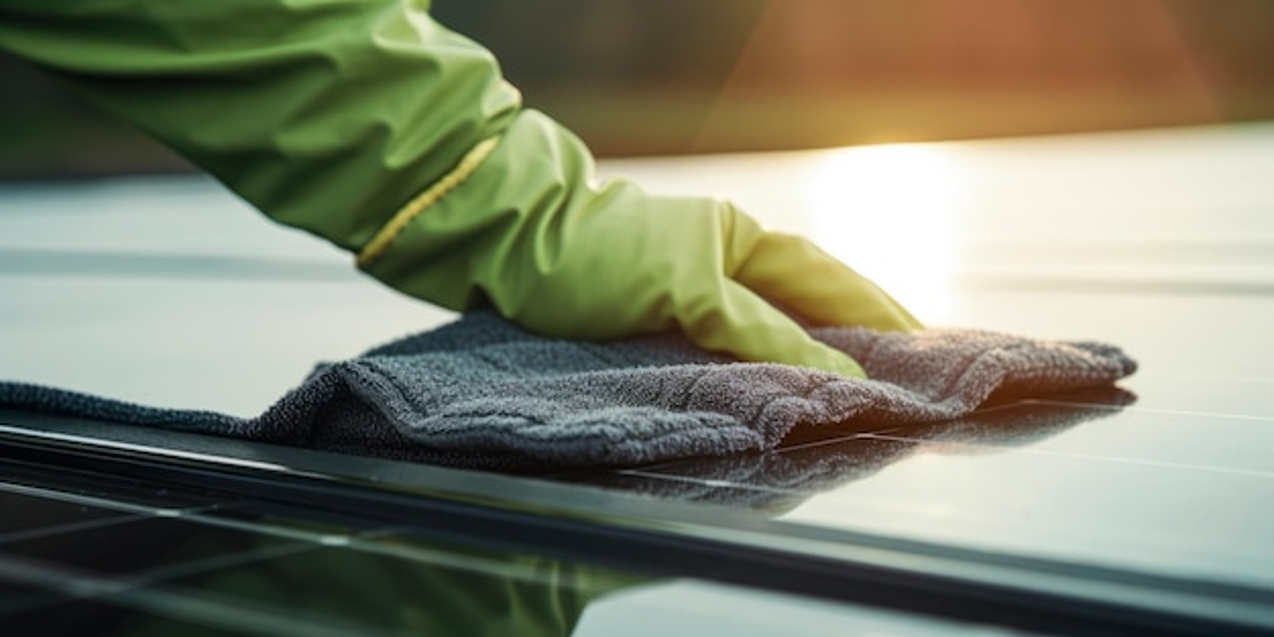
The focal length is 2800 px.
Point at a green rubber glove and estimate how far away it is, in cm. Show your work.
Position in the image: (623, 259)
Edges: (408, 214), (916, 324)
Apparent span = sqrt((916 - 408)^2 + (324 - 214)^2) = 520 px
Actual span: about 26.0 cm
Depth = focal length * actual span / apparent span = 2800 * 26.0 / 520 = 140.0 cm
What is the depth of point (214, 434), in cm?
129.3
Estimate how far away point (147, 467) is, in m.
1.240
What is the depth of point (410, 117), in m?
1.394
